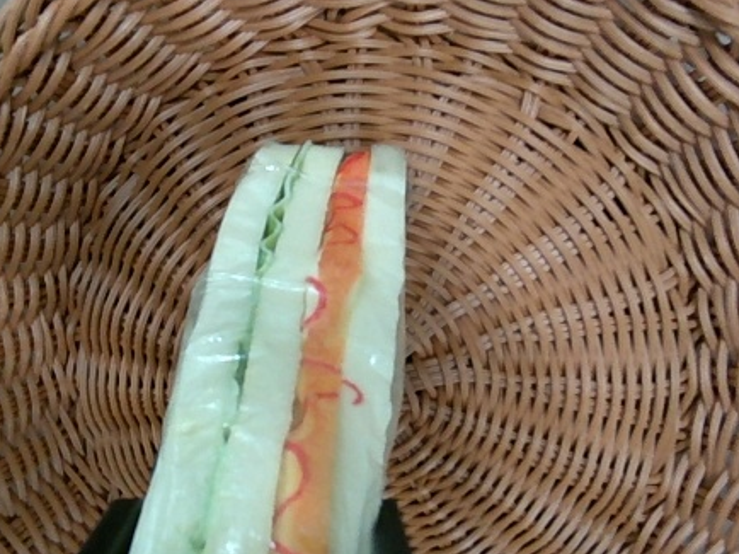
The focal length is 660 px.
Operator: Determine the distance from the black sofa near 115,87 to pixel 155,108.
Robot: Black sofa not visible.
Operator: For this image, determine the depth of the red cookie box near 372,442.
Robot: No red cookie box in view.
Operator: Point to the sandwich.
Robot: 280,428
